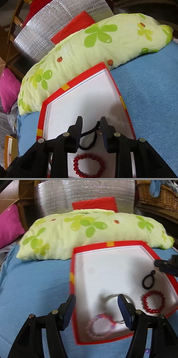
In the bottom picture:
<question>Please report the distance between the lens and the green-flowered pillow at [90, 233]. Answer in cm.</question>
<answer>25.9 cm</answer>
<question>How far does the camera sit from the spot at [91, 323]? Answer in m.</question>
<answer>0.132 m</answer>
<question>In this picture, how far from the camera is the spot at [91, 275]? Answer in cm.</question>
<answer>21.7 cm</answer>
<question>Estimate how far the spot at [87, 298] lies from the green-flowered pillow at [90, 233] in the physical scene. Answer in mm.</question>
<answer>200 mm</answer>
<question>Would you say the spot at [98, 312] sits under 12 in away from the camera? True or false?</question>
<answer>true</answer>
